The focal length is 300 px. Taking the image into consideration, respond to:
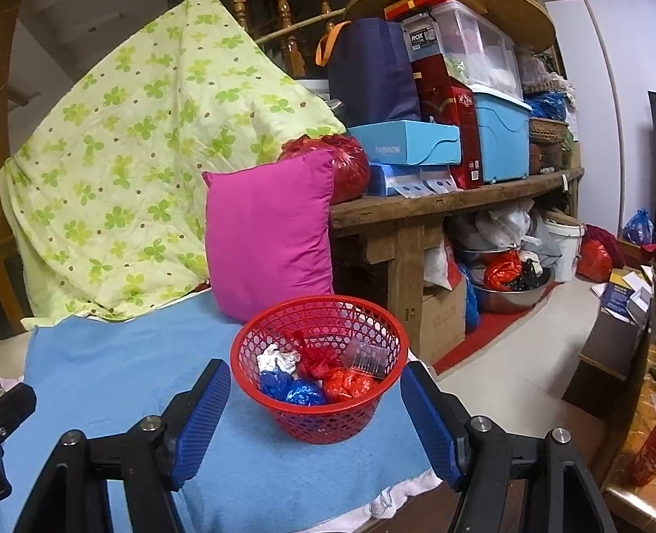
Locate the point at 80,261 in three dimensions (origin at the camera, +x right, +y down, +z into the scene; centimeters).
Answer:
(-94.8, -3.5, 86.1)

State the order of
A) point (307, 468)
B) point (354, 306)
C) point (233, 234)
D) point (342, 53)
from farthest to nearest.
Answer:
point (342, 53) > point (233, 234) > point (354, 306) > point (307, 468)

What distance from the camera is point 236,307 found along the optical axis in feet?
2.188

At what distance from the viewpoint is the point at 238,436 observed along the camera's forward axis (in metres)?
0.391

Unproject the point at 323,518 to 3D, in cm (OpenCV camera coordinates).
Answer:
(-0.1, 33.9, 29.8)

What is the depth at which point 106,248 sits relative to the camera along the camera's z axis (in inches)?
37.60

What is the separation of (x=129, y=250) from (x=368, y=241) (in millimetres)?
931

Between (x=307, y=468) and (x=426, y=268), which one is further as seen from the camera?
(x=426, y=268)

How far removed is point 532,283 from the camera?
3.836 feet

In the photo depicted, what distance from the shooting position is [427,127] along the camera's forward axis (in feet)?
2.157

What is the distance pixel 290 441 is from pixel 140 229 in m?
1.041

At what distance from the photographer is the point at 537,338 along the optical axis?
107.4 cm

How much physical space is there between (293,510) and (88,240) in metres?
1.194

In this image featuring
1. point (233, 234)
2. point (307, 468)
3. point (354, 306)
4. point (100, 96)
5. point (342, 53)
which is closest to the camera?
point (307, 468)

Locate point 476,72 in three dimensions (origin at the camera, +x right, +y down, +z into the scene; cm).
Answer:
(49.0, -63.5, 73.4)

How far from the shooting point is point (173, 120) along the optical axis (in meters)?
1.024

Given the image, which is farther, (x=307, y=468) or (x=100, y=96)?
(x=100, y=96)

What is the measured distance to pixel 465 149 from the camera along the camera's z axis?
29.85 inches

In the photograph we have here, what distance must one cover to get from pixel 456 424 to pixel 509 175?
3.813 ft

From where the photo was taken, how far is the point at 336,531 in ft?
0.991

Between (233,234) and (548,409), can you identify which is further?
(548,409)

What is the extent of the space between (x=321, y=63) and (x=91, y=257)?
1073 millimetres

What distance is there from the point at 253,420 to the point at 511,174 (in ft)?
3.796
